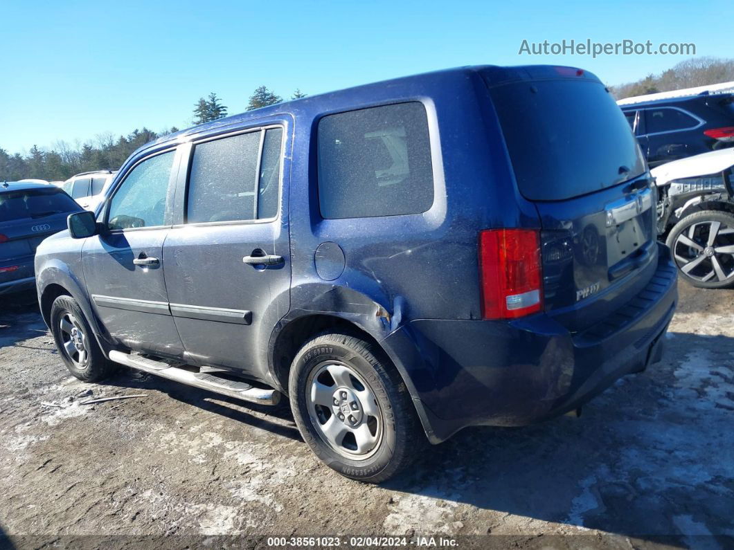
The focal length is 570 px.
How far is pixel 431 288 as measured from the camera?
97.3 inches

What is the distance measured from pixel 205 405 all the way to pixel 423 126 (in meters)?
2.82

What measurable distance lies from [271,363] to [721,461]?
7.72 feet

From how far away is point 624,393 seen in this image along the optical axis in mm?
3598

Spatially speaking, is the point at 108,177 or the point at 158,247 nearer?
the point at 158,247

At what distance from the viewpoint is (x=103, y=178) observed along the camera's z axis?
51.6 ft

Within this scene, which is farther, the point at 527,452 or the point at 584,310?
the point at 527,452

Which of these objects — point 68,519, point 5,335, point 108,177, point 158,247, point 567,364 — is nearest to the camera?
point 567,364

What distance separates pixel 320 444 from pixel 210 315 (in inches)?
41.0

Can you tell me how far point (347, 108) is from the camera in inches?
112

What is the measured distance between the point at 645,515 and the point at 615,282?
3.43ft

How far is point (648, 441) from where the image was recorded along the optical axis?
304cm

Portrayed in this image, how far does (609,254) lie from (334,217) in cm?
134

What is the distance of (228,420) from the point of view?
3969mm

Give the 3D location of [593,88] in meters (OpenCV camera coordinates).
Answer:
(1.22, -1.01, 3.07)

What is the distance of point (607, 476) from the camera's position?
110 inches

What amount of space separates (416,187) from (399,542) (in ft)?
5.21

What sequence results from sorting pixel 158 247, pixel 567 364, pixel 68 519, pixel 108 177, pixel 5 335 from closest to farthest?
pixel 567 364
pixel 68 519
pixel 158 247
pixel 5 335
pixel 108 177

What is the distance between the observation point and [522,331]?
2342 mm

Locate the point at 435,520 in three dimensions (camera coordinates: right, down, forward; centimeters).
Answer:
(32, 114, 265)

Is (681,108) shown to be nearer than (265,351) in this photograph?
No

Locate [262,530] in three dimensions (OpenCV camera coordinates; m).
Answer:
(-0.50, 1.23, 2.73)

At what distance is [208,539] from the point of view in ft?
8.89
